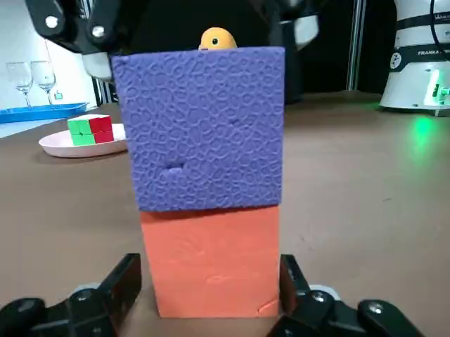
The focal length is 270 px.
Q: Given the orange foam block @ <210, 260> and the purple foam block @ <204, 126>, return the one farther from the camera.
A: the orange foam block
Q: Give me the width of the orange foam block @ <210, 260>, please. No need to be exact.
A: 6 cm
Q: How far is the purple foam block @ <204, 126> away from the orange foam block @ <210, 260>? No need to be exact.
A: 6 cm
